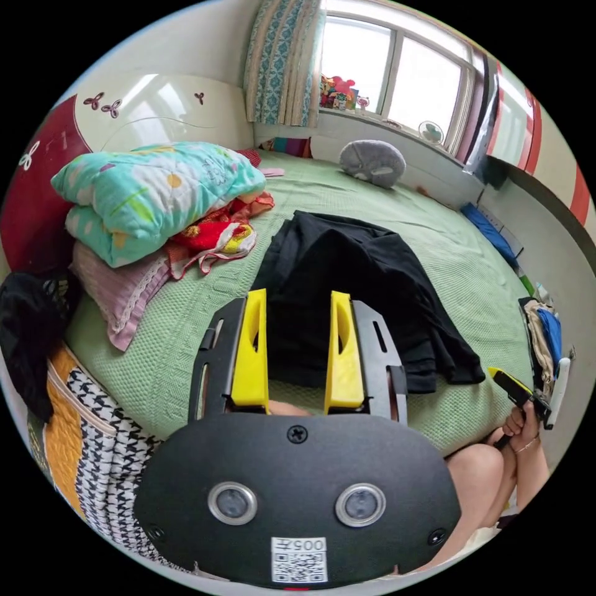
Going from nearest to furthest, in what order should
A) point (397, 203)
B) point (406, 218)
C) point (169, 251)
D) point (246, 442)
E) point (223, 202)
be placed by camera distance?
point (246, 442), point (169, 251), point (223, 202), point (406, 218), point (397, 203)

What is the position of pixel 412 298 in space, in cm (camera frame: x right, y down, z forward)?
(18.1, -0.7, 24.7)

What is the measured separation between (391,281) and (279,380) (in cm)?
21.2

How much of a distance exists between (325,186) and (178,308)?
780 millimetres

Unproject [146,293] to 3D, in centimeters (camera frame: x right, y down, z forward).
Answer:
(-26.8, -1.7, 23.1)

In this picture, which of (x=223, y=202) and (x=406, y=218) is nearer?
(x=223, y=202)

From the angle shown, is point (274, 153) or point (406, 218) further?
point (274, 153)

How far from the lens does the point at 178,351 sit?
215 millimetres

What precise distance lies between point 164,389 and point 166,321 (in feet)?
0.361

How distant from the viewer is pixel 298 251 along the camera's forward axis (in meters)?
0.289

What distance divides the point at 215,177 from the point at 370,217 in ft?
1.627

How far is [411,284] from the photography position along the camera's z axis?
24.0cm

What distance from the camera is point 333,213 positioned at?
0.527m

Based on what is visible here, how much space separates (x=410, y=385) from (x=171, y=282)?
43.7 centimetres

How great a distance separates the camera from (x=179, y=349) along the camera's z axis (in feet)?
0.711

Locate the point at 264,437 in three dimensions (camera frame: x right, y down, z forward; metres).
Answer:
(-0.012, 0.043, 0.045)

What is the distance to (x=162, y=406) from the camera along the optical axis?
0.168 m

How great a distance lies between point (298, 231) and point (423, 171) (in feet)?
5.362

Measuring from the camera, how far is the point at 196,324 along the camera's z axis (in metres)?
0.249

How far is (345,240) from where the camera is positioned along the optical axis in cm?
21.3

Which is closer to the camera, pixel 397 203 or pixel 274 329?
pixel 274 329

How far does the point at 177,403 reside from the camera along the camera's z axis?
176mm

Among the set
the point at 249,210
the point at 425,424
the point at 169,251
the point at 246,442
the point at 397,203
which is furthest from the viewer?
the point at 397,203
